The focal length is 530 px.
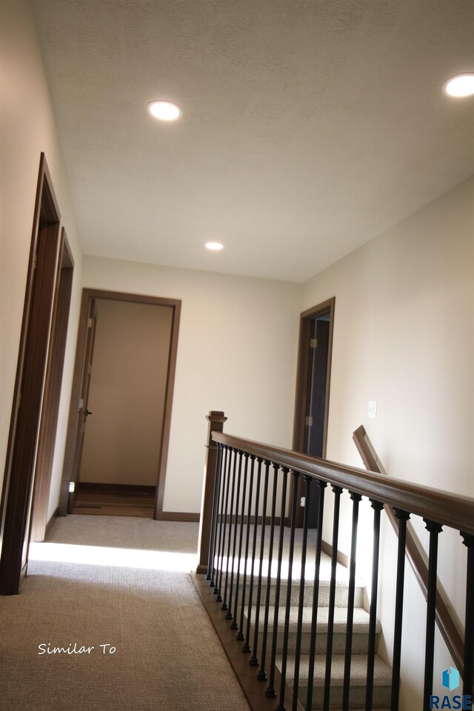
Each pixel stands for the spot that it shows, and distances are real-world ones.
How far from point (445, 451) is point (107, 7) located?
2.50 m

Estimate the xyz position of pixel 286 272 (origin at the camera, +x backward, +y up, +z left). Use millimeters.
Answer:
(-5043, 789, -473)

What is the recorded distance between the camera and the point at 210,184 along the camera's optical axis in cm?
322

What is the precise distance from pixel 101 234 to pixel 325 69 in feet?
8.79

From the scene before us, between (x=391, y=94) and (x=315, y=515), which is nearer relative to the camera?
(x=391, y=94)

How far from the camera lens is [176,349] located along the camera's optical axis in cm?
509

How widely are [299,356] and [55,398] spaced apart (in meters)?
2.41

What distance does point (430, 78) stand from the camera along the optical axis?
2.08 m

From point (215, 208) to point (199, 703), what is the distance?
111 inches

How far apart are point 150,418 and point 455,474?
4.61 meters

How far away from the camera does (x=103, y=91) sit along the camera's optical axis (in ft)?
7.72

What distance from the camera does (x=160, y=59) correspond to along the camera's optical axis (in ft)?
6.91

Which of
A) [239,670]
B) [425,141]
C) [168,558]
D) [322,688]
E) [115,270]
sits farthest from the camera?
[115,270]

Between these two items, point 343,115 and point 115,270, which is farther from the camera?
point 115,270

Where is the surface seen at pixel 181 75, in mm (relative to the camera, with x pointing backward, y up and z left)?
(-2191, 1153, 230)

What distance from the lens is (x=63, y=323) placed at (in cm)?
405

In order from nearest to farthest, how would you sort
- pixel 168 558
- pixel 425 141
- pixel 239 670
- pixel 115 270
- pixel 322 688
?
pixel 239 670 → pixel 425 141 → pixel 322 688 → pixel 168 558 → pixel 115 270

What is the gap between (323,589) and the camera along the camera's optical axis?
3502mm

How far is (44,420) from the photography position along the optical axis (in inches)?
140

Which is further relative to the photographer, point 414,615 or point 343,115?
point 414,615

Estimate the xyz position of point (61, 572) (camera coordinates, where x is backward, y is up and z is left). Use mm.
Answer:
(-3076, -1255, 1011)

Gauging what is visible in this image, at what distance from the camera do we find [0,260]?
1704 mm

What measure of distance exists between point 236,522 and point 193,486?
254 centimetres
